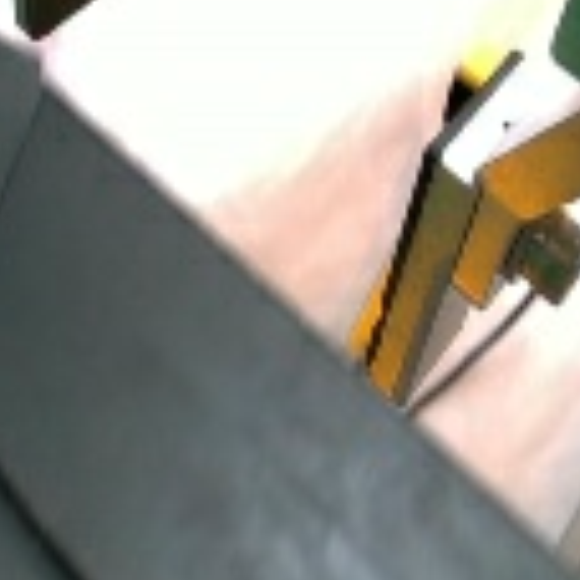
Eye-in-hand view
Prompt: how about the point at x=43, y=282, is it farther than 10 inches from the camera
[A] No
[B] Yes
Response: [B]

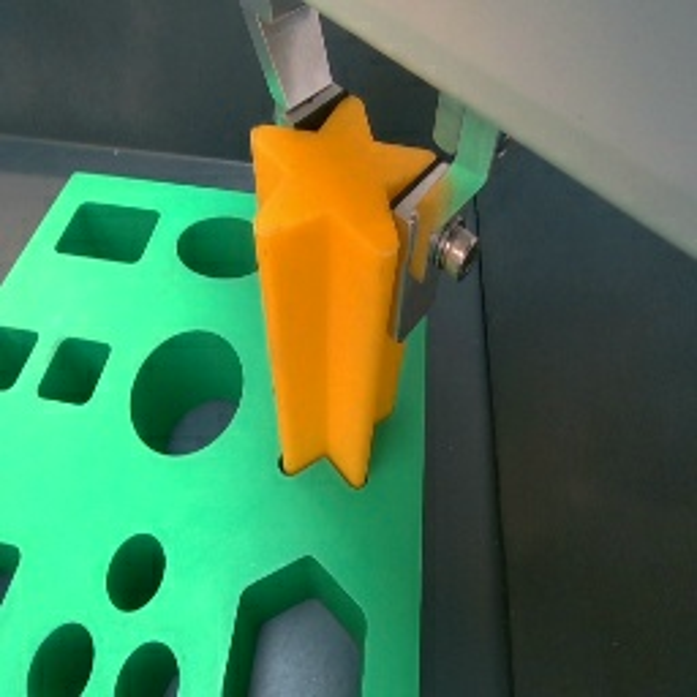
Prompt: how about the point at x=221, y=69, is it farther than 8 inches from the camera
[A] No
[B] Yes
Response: [B]

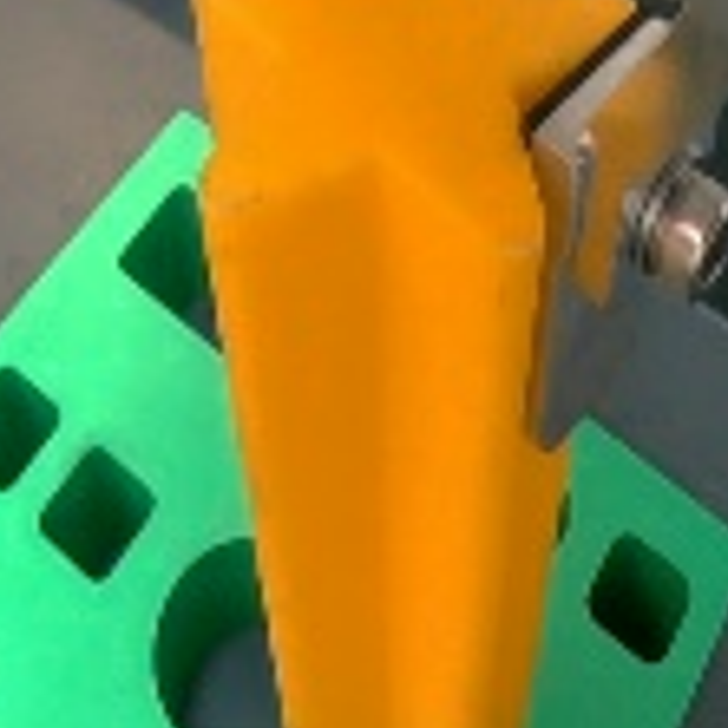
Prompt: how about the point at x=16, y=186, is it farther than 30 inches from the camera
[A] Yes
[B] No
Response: [B]

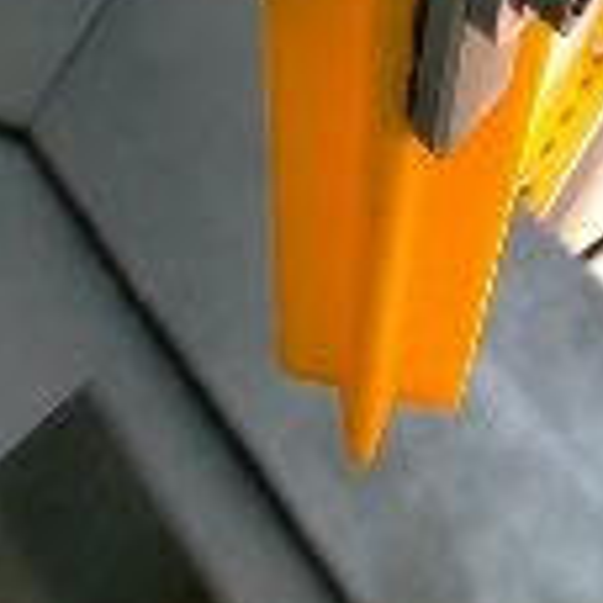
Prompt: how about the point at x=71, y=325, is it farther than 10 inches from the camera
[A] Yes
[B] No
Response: [A]

